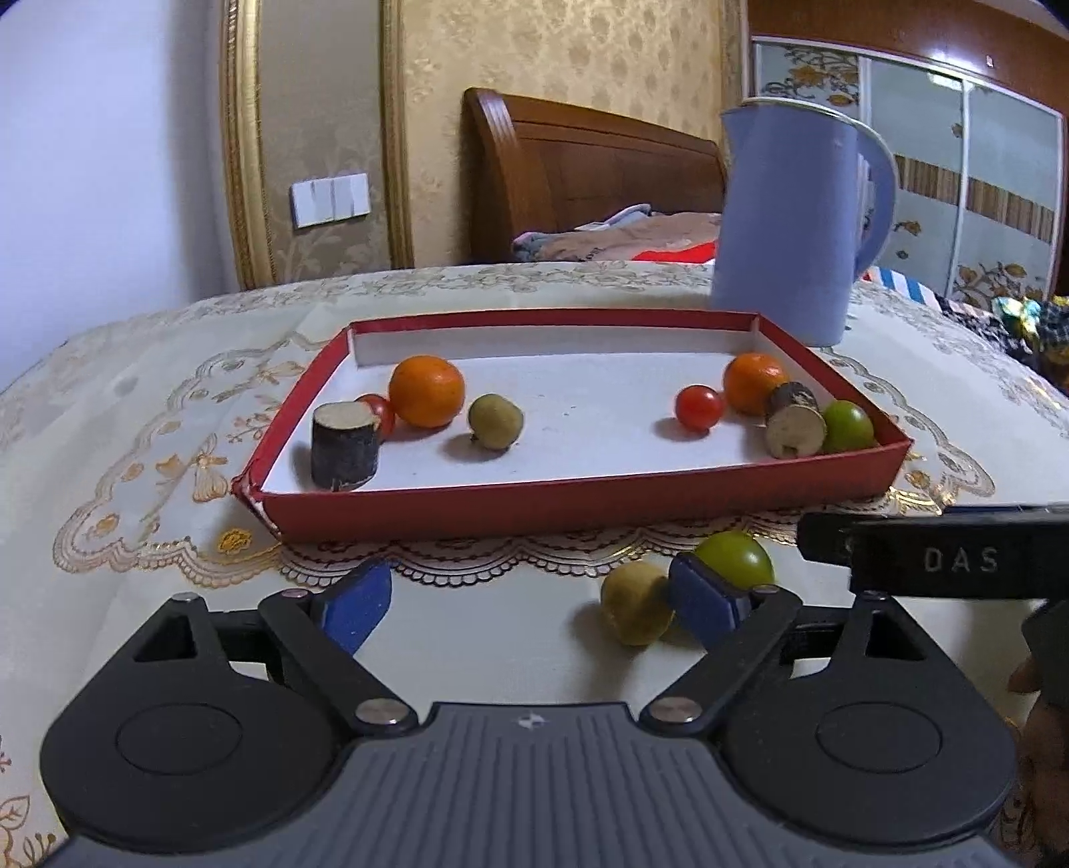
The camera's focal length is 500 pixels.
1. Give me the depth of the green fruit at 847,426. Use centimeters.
23.5 centimeters, roughly.
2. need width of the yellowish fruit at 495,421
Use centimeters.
Looks like 2.9 centimeters.
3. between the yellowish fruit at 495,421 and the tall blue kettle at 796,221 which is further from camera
The more distant is the tall blue kettle.
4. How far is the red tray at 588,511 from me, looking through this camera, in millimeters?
About 200 millimeters from the camera.
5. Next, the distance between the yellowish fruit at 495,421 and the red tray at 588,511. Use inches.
approx 2.9 inches
